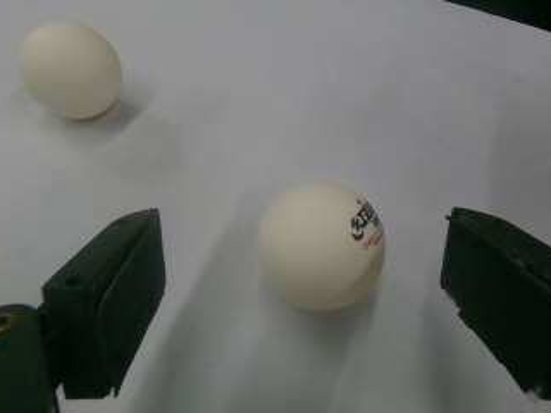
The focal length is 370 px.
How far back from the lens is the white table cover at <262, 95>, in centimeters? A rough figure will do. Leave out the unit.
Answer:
19
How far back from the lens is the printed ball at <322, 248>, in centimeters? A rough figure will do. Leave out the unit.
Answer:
10
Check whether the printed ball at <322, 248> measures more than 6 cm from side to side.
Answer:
No.
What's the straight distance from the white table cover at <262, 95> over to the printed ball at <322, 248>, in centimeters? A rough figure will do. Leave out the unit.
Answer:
12
